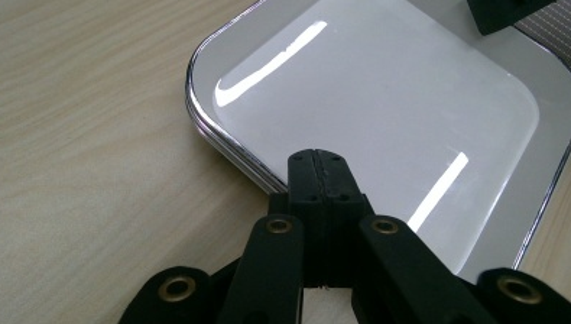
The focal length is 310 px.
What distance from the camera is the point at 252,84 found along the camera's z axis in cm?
15.7

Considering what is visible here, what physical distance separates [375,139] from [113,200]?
12.2cm

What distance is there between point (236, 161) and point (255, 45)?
74 millimetres

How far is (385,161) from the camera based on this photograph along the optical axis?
15.4 centimetres

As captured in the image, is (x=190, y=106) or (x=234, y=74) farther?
(x=234, y=74)

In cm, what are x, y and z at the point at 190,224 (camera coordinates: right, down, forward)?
(-3.9, 2.6, 12.7)

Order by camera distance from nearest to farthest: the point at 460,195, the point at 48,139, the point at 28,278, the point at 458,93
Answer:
1. the point at 28,278
2. the point at 48,139
3. the point at 460,195
4. the point at 458,93

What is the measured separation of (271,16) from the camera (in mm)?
167

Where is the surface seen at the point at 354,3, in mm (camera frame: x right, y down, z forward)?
(42, -96, 189)

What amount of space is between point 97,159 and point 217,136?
5.5 centimetres

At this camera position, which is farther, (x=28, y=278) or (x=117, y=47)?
(x=117, y=47)

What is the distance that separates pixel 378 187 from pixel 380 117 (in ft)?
0.134

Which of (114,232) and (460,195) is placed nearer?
(114,232)

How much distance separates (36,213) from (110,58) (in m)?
0.081

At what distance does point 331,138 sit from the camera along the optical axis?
0.153m

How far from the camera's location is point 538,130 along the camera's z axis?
0.180 m

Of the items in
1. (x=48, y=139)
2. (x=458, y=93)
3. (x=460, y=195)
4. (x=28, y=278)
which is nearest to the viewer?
(x=28, y=278)

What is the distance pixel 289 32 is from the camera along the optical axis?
17.5cm

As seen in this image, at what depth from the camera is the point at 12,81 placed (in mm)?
139

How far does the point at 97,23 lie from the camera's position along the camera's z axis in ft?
0.540

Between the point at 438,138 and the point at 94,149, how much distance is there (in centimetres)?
16.6

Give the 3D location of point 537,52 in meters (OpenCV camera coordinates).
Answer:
(0.145, -0.063, 0.178)

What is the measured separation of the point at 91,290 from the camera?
10.9 centimetres
